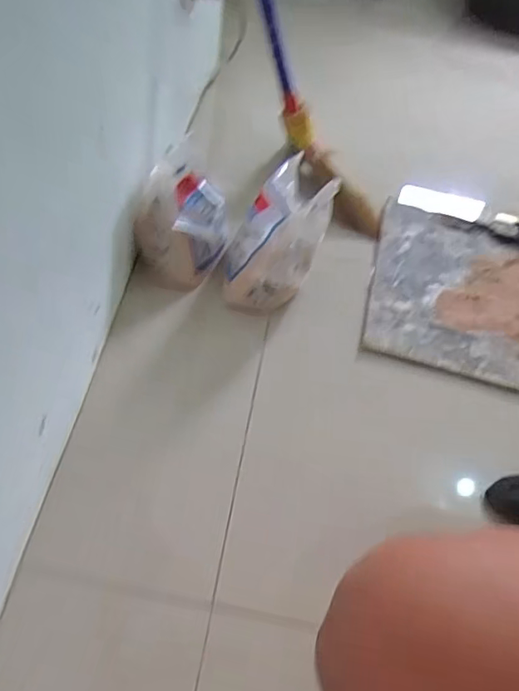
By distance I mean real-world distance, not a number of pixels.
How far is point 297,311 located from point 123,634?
0.494 m

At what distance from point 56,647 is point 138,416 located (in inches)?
10.32

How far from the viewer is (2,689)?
501 mm

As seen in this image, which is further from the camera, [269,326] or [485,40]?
[485,40]

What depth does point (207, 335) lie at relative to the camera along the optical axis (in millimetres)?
762

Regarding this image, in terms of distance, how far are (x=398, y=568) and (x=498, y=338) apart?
2.188ft

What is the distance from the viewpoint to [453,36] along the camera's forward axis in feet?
5.443

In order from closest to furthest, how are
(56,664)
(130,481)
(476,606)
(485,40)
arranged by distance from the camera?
(476,606), (56,664), (130,481), (485,40)

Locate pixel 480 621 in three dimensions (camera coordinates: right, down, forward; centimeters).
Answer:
(9.8, 12.3, 23.2)

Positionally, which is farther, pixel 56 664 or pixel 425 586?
pixel 56 664

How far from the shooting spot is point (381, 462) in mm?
700

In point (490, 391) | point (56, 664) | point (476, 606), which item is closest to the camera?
point (476, 606)

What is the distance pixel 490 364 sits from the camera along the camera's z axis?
2.612 ft

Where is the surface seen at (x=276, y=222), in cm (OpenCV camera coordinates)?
(2.4, -17.3, 73.5)

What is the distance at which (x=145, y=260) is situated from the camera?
2.555 feet

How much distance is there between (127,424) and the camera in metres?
0.659

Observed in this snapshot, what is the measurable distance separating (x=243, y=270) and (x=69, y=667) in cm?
53.5

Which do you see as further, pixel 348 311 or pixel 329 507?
pixel 348 311

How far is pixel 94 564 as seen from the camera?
55.3 centimetres

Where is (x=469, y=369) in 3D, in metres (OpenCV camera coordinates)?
(0.318, 0.036, 0.788)

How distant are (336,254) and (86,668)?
2.276ft

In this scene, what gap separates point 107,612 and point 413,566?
15.82 inches

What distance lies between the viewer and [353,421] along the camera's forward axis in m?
0.726
